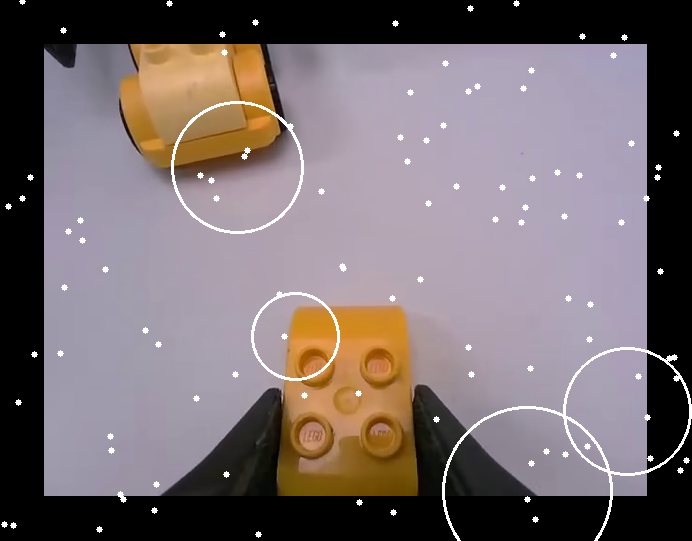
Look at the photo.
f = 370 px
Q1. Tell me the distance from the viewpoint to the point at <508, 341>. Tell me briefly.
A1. Close to 4.5 inches.

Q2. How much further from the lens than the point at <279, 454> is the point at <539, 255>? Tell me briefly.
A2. That's about 1.8 inches.

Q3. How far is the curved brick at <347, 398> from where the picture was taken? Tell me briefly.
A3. 3.5 inches.

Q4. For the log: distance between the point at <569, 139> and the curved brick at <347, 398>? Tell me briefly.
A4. Roughly 5.7 inches in a straight line.

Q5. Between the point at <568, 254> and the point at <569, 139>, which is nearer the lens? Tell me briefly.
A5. The point at <568, 254> is in front.

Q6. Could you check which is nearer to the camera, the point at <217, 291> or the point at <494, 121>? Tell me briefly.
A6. The point at <217, 291> is in front.

